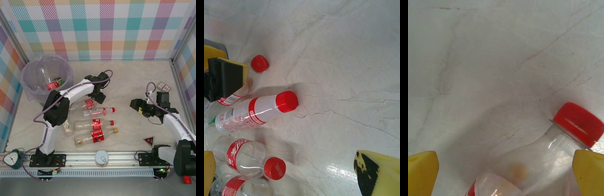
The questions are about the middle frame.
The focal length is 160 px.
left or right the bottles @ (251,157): left
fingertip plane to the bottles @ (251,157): 12.8 cm
